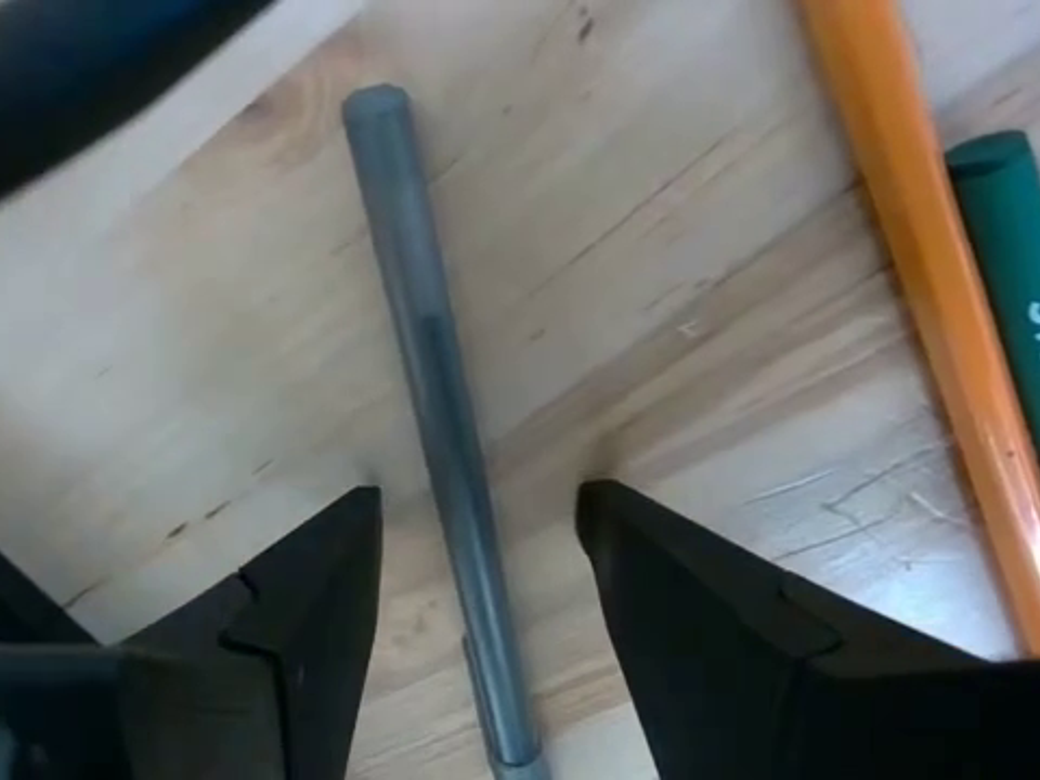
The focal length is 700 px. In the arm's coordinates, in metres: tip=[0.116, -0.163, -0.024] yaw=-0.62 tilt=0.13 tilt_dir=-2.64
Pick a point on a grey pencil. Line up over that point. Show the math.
Grey pencil: pixel (427, 391)
Spot straight below the gripper: (494, 519)
Gap right in the picture ≈ -0.009 m
Gap up in the picture ≈ 0.025 m
Picture right, in the arm's axes = (cos(yaw), sin(yaw)) = (cos(-0.62), sin(-0.62)) = (0.814, -0.581)
Picture up, in the arm's axes = (-sin(yaw), cos(yaw)) = (0.581, 0.814)
Move = gap right × picture right + gap up × picture up = -0.009 × (0.814, -0.581) + 0.025 × (0.581, 0.814) = (0.007, 0.026) m
Goal = tip + move = (0.116, -0.163) + (0.007, 0.026) = (0.123, -0.137) m
Length of the move = √(0.007² + 0.026²) = 0.027 m
Lined up before the move (within 0.02 m)? 0.027 ≥ 0.02, so no
